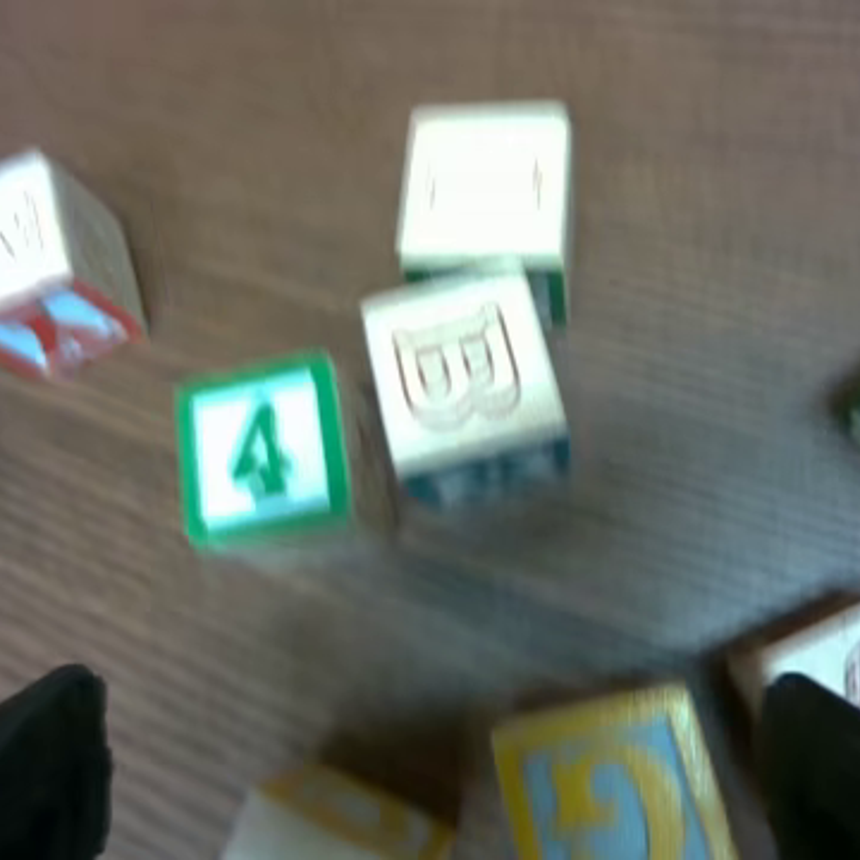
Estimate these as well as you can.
Prompt: Measuring in pixels up from the bottom edge of the photo, is the small pale wooden cube located at (x=316, y=815) at a lesser height than the pale printed cube located at (x=474, y=419)?
(A) no
(B) yes
Response: (B) yes

Prompt: If I put my fingers on the right side of the small pale wooden cube located at (x=316, y=815), from the camera's view, are they between the small pale wooden cube located at (x=316, y=815) and the pale printed cube located at (x=474, y=419)?
(A) no
(B) yes
Response: (B) yes

Prompt: Exchanging the pale printed cube located at (x=474, y=419) with the small pale wooden cube located at (x=316, y=815), does the small pale wooden cube located at (x=316, y=815) travel toward the image's right or left side?
(A) left
(B) right
Response: (B) right

